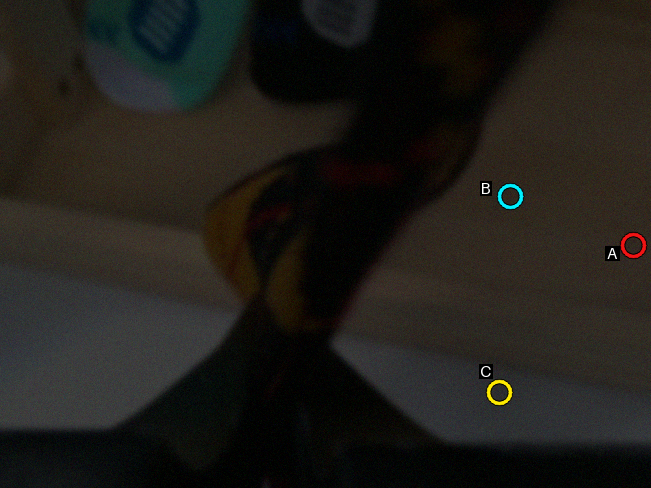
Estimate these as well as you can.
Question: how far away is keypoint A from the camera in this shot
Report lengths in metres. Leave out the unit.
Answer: 0.343

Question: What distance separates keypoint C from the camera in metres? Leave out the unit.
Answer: 0.315

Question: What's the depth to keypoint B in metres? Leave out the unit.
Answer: 0.361

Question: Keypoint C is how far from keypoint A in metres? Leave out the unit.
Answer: 0.106

